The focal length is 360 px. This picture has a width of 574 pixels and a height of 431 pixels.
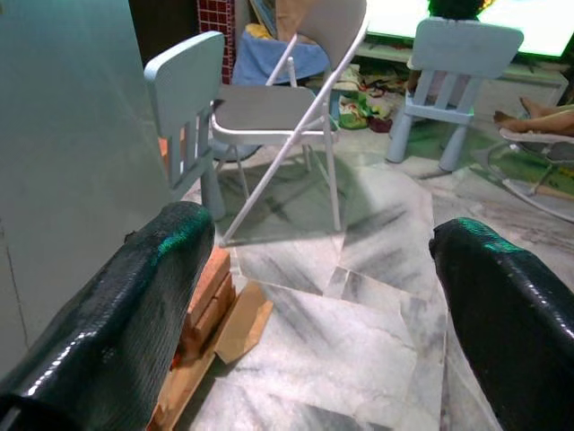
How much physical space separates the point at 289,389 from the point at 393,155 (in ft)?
3.506

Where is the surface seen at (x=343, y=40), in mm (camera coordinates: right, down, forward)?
(138, -420, 896)

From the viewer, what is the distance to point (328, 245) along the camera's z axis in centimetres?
117.7

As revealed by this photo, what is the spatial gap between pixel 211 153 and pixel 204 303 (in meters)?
0.468

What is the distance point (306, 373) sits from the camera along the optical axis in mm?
863

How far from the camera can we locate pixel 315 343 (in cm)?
92.2

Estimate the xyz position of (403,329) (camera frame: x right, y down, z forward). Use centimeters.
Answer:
(31.0, 31.5, 96.9)

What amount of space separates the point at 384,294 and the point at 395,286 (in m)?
0.048

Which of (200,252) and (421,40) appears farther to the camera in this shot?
(421,40)

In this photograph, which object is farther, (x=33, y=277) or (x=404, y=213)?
(x=404, y=213)

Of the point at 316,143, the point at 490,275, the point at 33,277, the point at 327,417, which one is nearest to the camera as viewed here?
the point at 490,275

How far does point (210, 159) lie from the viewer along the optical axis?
108.5 centimetres

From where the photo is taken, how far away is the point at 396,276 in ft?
3.607

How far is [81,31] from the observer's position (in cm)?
44.8

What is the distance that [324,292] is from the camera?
3.411ft

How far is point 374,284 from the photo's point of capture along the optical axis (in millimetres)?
1071

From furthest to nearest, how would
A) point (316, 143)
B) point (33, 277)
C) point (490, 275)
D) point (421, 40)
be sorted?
point (421, 40) → point (316, 143) → point (33, 277) → point (490, 275)

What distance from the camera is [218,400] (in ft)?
2.643

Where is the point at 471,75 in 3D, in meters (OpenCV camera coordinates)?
(0.674, -0.494, 1.325)

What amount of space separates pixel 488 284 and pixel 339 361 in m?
0.893

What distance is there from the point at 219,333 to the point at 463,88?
1.234m

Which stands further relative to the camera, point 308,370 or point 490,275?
point 308,370

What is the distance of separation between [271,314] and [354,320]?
0.225m
